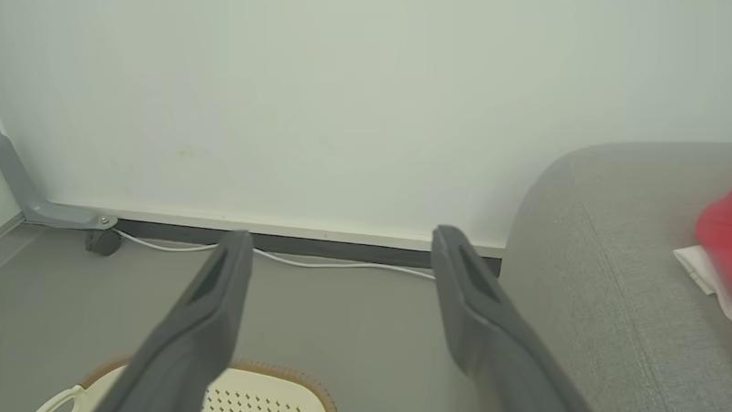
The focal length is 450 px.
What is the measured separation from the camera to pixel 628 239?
1.273 ft

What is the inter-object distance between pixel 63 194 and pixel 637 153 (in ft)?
3.56

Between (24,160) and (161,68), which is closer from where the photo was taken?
(161,68)

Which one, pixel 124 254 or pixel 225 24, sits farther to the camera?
pixel 124 254

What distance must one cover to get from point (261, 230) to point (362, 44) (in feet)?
1.40

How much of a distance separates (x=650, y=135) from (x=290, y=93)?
56.5cm

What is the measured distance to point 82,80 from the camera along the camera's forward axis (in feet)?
2.57

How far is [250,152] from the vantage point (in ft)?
2.69

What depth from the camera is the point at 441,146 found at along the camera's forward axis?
2.486 feet

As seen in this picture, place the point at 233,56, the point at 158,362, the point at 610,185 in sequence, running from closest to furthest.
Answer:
the point at 158,362 → the point at 610,185 → the point at 233,56

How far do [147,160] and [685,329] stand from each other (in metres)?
0.88

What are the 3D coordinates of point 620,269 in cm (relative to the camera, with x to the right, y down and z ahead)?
(20.2, 5.1, 36.6)

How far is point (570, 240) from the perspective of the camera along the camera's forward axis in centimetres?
43.7

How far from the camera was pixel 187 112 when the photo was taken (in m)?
0.79

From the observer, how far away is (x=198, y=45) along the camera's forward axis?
0.72 meters

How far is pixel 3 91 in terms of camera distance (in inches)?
32.17

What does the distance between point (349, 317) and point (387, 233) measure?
182 millimetres

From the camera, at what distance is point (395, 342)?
29.50 inches

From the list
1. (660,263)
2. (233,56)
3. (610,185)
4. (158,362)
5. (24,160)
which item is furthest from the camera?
(24,160)

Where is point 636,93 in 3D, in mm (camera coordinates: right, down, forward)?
(388, -162, 662)

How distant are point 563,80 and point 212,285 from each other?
2.250ft

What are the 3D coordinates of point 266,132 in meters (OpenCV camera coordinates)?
(-0.182, -0.131, 0.792)

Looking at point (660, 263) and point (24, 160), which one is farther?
point (24, 160)
